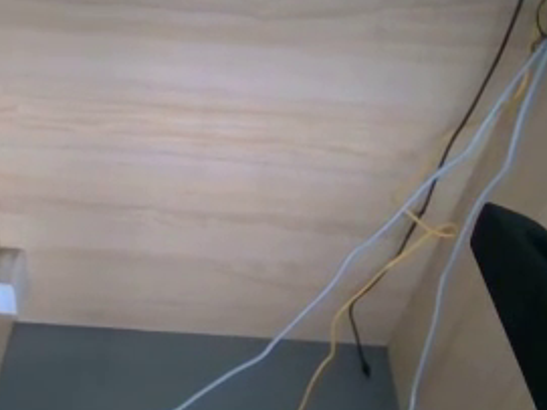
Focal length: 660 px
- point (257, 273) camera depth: 118.5 centimeters.
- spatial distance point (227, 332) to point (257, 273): 16.8 centimeters.
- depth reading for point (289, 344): 128.8 centimeters.
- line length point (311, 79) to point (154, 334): 58.1 centimeters.
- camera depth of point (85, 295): 118.8 centimeters.
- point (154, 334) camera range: 125.1 centimeters.
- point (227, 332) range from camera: 128.4 centimeters.
